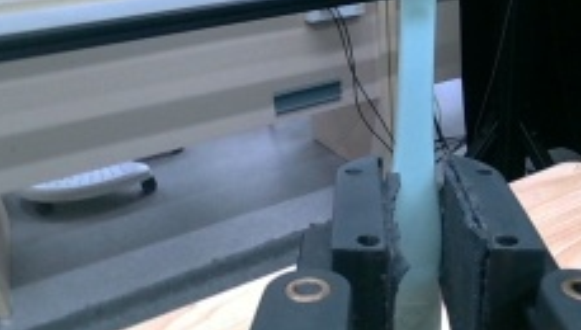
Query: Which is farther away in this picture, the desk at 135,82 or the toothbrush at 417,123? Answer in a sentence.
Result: Between the desk at 135,82 and the toothbrush at 417,123, the object deeper in the scene is the desk.
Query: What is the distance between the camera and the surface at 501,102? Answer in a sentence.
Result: Judging by eye, the surface at 501,102 is 4.7 ft from the camera.
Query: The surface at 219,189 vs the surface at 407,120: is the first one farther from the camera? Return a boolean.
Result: True
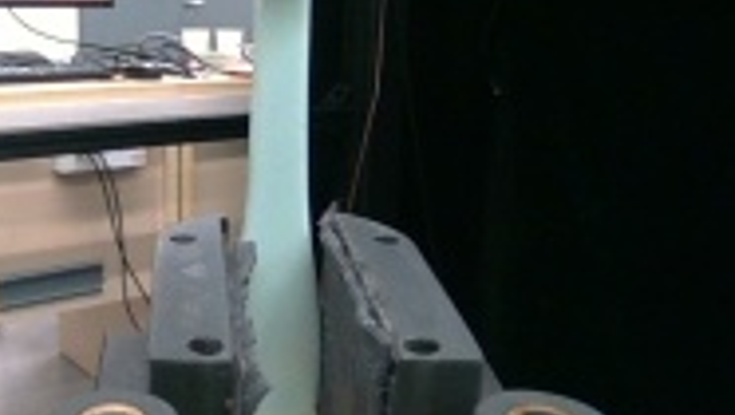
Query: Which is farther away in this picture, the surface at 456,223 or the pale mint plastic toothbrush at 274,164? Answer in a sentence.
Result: Between the surface at 456,223 and the pale mint plastic toothbrush at 274,164, the object deeper in the scene is the surface at 456,223.
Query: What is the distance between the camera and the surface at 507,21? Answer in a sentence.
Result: Judging by eye, the surface at 507,21 is 4.9 ft from the camera.
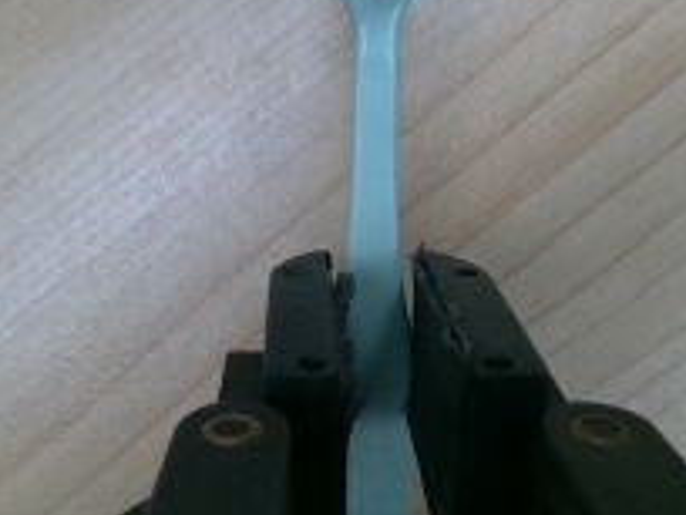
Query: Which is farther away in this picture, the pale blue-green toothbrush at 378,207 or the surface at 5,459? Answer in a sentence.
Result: Between the pale blue-green toothbrush at 378,207 and the surface at 5,459, the object deeper in the scene is the surface at 5,459.
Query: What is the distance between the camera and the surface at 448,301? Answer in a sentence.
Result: Judging by eye, the surface at 448,301 is 0.3 ft from the camera.
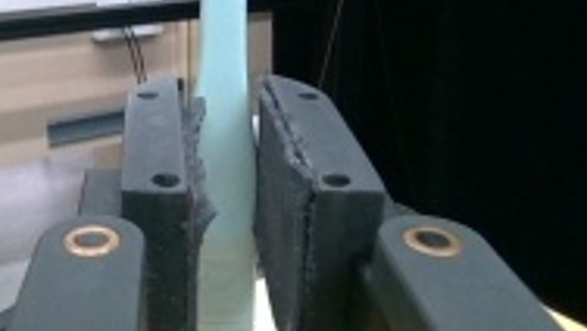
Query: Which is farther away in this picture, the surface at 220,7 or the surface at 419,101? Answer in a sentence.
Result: Between the surface at 220,7 and the surface at 419,101, the object deeper in the scene is the surface at 419,101.
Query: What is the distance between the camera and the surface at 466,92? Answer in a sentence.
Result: Judging by eye, the surface at 466,92 is 4.9 ft from the camera.
